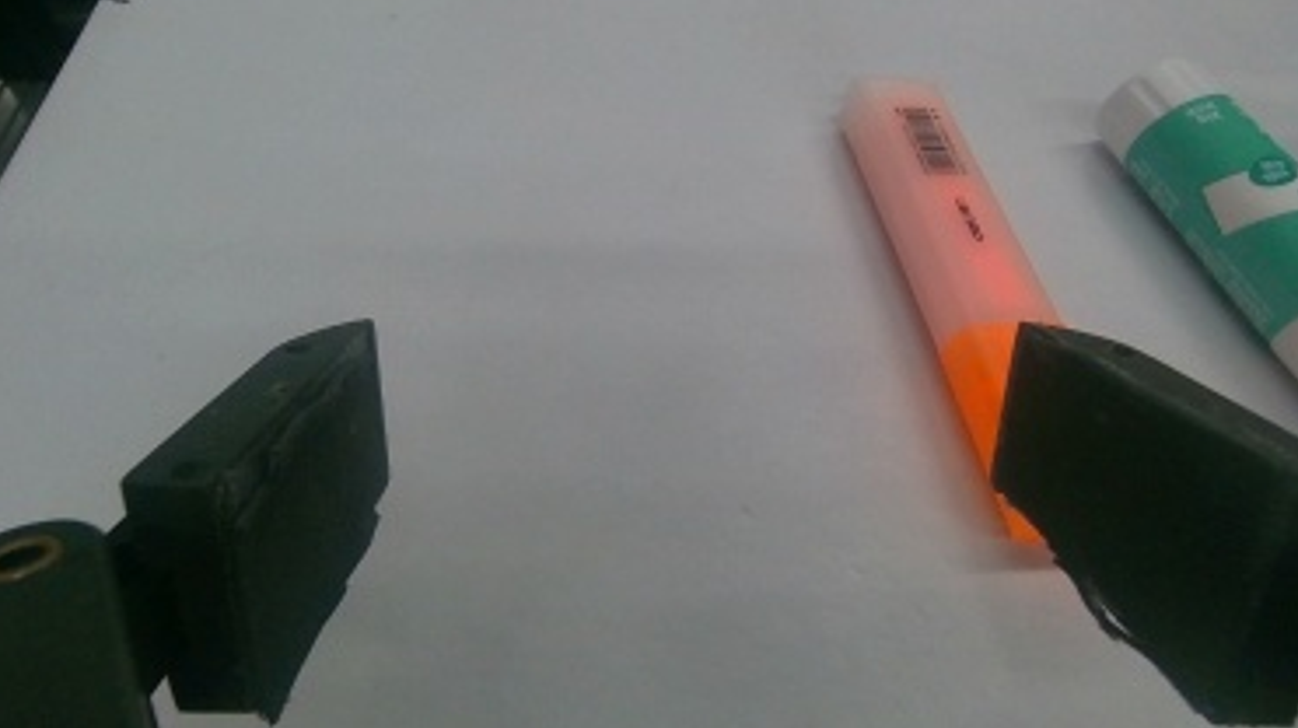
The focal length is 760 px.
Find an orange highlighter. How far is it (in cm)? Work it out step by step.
Pixel: (953, 260)
Edges: (910, 284), (1016, 240)
Size in the image = √((1016 − 910)² + (284 − 240)²) = 115 px
Physical size ≈ 2.4 cm
Distance from the camera = focal length × physical size ÷ size in the image = 760 × 2.4 ÷ 115 = 15.9 cm
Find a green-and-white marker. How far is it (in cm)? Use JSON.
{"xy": [1254, 229], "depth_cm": 16.2}
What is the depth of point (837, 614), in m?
0.128
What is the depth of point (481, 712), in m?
0.116
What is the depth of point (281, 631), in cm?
7.1
